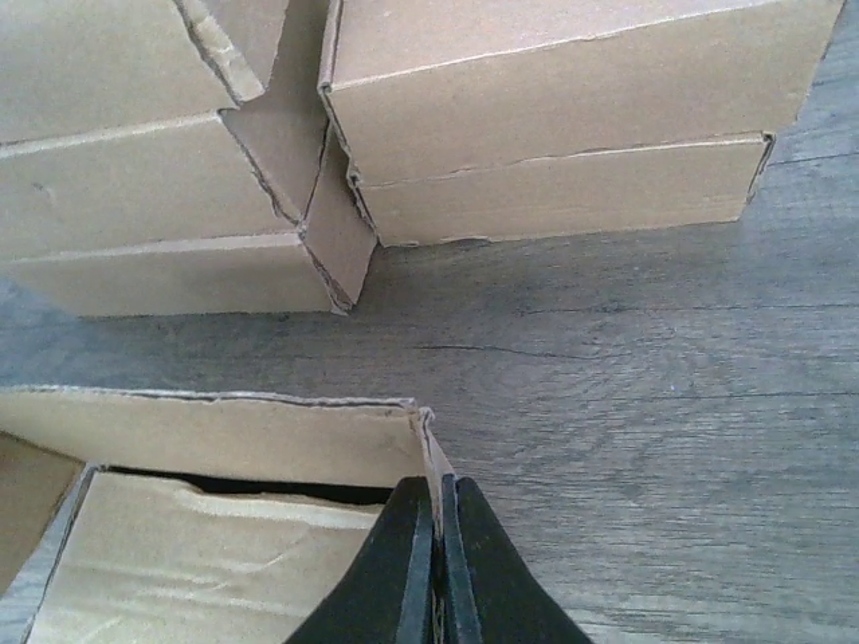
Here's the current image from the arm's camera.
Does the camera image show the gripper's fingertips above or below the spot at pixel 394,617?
above
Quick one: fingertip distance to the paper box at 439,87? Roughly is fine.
about 160mm
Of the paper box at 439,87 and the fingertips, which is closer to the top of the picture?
the paper box at 439,87
